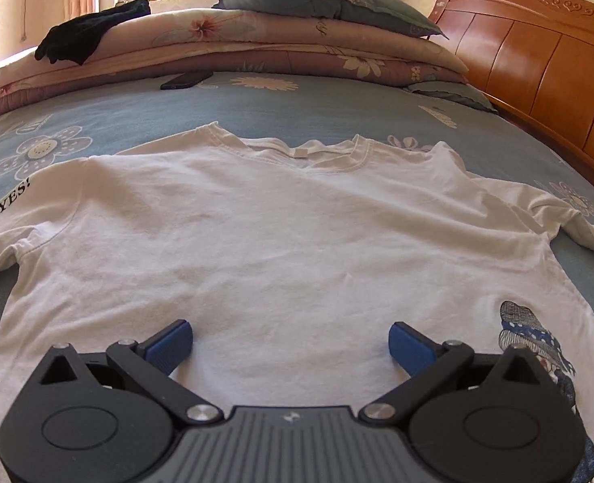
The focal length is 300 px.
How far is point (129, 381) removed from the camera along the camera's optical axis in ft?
0.24

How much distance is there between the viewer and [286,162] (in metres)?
0.29

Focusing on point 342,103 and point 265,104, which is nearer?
point 265,104

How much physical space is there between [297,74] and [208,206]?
2.411 feet

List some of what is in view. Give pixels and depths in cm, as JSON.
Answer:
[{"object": "white T-shirt", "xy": [277, 231], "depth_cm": 21.2}, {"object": "ribbed collar", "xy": [294, 155], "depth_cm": 31.7}]

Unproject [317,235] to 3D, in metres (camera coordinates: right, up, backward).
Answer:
(0.014, 0.004, -0.213)

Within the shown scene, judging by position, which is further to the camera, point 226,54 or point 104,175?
point 226,54

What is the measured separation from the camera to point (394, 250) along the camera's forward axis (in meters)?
0.21

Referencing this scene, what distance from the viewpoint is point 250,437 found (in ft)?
0.17

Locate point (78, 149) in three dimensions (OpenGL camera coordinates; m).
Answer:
(-0.282, 0.122, -0.301)

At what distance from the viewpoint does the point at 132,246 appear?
0.18 metres

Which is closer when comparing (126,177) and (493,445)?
(493,445)

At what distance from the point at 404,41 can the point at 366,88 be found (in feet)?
1.00

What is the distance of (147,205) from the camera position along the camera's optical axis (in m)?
0.21

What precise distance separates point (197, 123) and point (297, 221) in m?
0.24

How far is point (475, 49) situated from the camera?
96.0 cm

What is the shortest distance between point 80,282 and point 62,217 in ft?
0.26

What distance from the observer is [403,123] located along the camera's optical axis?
1.582 feet
